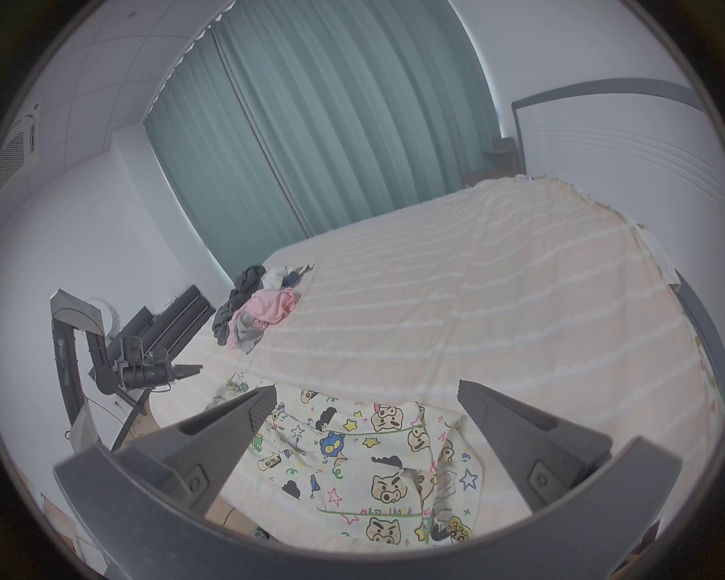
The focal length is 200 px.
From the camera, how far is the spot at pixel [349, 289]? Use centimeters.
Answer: 65 cm
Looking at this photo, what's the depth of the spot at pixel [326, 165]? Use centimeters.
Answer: 136 cm
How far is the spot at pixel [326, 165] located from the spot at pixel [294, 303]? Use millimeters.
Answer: 1214 mm
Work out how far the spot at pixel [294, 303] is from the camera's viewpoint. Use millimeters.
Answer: 710 mm
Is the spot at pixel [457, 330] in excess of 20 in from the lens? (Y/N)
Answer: N
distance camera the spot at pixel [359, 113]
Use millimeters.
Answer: 1068 mm
